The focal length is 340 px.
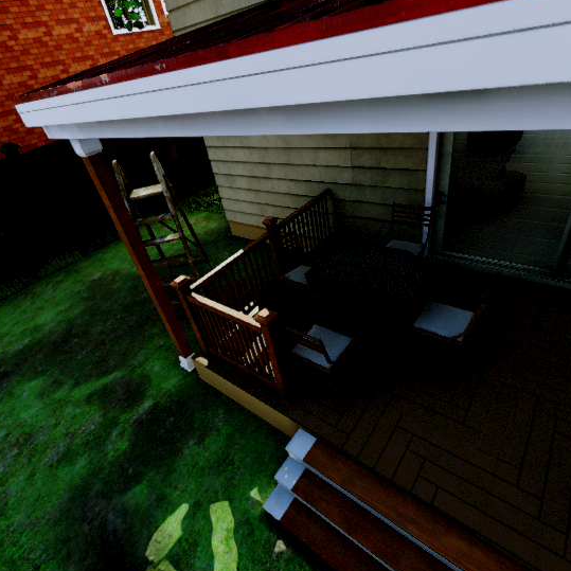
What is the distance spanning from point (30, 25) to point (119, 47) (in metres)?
2.70

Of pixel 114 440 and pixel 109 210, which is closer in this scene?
pixel 109 210

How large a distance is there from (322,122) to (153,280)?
2904 mm

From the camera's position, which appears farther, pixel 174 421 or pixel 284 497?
pixel 174 421

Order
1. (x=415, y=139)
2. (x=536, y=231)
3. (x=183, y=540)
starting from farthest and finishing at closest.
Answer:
1. (x=536, y=231)
2. (x=415, y=139)
3. (x=183, y=540)

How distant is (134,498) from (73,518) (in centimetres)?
55

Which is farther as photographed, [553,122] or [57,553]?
[57,553]

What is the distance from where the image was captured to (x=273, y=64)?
105cm

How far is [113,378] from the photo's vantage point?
441 centimetres

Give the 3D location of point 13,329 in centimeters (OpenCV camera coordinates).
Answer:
(-470, 76, 574)

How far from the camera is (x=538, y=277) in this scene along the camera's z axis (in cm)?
400

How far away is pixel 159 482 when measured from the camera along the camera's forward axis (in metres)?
3.21

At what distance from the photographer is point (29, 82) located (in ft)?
33.0

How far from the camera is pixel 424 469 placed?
2591mm

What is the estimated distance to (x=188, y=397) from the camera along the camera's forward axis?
13.0ft

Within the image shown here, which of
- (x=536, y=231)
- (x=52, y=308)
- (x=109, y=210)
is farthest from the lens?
(x=52, y=308)

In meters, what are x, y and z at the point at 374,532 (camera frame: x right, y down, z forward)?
(0.64, 1.78, 2.49)

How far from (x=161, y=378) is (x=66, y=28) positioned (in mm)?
12417

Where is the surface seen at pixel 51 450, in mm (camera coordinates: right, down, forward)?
(-2572, 1807, 3679)

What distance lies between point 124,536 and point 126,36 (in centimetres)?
1486

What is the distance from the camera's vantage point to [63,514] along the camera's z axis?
3112 millimetres

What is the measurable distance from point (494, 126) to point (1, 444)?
5.33 meters

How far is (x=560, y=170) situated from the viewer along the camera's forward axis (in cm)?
631
